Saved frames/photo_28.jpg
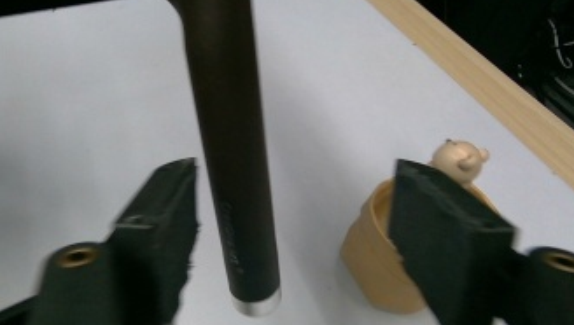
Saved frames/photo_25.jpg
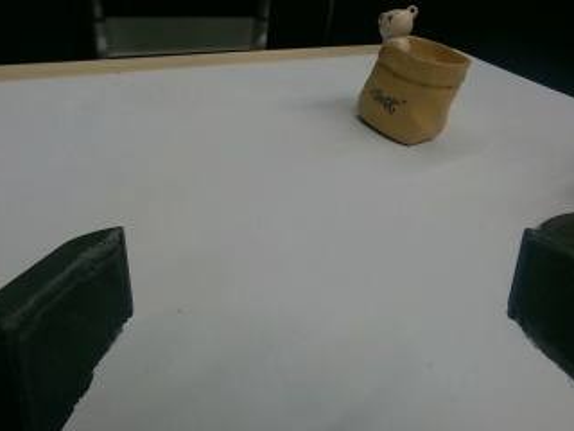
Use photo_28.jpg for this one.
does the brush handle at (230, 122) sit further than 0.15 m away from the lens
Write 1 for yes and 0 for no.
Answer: 0
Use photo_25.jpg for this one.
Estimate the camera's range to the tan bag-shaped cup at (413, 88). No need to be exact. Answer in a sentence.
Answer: Relative to the camera, the tan bag-shaped cup at (413, 88) sits at a depth of 0.33 m.
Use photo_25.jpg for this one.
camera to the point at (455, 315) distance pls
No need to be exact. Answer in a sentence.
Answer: In camera coordinates, the point at (455, 315) has a depth of 0.21 m.
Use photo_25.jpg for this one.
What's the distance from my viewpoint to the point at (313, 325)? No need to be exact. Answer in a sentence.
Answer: From the lens, the point at (313, 325) is about 0.19 m away.
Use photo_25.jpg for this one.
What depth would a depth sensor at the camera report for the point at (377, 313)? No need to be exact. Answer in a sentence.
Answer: Measured from the camera, the point at (377, 313) is 0.20 m away.
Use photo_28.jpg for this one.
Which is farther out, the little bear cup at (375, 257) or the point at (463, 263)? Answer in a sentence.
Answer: Between the little bear cup at (375, 257) and the point at (463, 263), the object deeper in the scene is the little bear cup at (375, 257).
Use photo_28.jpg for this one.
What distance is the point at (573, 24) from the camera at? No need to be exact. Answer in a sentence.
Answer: Seen from the camera, the point at (573, 24) lies at a depth of 1.37 m.
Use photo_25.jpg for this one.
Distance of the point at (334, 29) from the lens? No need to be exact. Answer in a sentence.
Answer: Judging by eye, the point at (334, 29) is 1.63 m from the camera.
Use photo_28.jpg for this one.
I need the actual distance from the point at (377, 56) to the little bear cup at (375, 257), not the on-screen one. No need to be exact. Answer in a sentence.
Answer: The point at (377, 56) and the little bear cup at (375, 257) sit about 0.27 m from each other.
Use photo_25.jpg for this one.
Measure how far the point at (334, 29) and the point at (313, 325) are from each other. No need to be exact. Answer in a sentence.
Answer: The direct distance between the point at (334, 29) and the point at (313, 325) works out to 1.67 m.
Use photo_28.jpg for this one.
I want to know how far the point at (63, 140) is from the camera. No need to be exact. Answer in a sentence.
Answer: The point at (63, 140) is at a depth of 0.31 m.
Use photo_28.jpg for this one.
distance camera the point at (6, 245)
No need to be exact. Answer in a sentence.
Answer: The point at (6, 245) is at a depth of 0.25 m.
